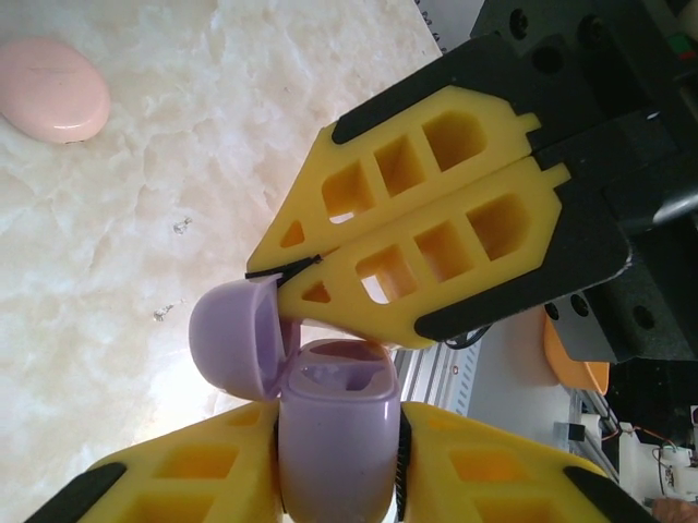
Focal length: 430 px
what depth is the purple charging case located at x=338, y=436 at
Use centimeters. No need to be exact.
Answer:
Its depth is about 7 centimeters.
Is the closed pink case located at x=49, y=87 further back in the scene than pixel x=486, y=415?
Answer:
No.
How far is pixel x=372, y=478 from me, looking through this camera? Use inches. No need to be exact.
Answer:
3 inches, roughly.
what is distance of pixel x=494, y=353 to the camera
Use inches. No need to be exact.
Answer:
22 inches.
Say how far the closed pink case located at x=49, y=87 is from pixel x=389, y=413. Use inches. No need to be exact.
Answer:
Looks like 9 inches.
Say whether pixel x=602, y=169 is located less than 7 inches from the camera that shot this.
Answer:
Yes.
